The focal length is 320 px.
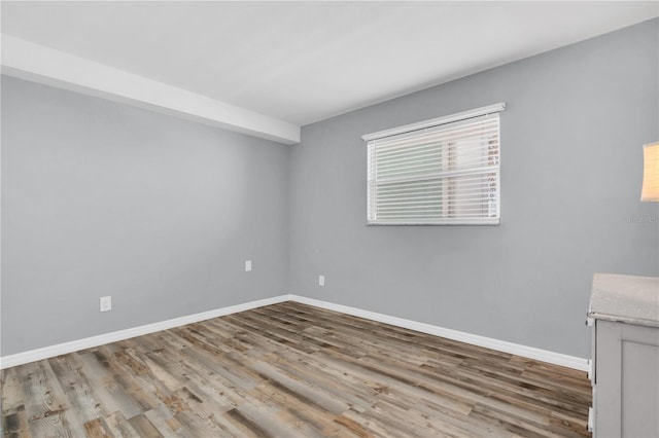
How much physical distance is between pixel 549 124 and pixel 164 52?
3.09 meters

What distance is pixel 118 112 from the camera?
307 centimetres

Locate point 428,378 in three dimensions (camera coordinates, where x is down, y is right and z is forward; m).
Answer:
(1.11, 0.69, 2.24)

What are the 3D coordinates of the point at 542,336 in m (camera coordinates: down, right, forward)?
(0.92, 1.66, 2.53)

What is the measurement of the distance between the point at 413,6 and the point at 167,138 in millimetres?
2672

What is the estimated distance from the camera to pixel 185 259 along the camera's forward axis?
3543 mm

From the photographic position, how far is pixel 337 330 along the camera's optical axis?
3.30 m

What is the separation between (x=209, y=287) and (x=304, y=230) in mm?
1401

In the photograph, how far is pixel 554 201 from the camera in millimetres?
2488

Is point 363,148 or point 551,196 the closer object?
point 551,196

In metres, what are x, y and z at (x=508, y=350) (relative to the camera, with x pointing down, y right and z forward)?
(1.09, 1.48, 2.68)

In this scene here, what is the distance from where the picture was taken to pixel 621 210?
222 centimetres

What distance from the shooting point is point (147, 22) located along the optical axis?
2197 mm

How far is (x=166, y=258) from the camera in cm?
339

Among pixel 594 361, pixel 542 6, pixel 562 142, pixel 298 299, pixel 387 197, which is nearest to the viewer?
pixel 594 361

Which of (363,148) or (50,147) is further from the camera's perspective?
(363,148)

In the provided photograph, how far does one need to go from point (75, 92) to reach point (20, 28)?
619 millimetres

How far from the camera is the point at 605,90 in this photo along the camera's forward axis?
2289 millimetres

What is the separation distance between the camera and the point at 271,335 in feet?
10.3

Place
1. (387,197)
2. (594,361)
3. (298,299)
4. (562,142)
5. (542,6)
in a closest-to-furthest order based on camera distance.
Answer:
(594,361), (542,6), (562,142), (387,197), (298,299)

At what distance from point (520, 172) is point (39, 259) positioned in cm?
398

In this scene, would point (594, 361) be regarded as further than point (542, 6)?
No

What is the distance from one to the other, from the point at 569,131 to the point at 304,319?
3.04 metres
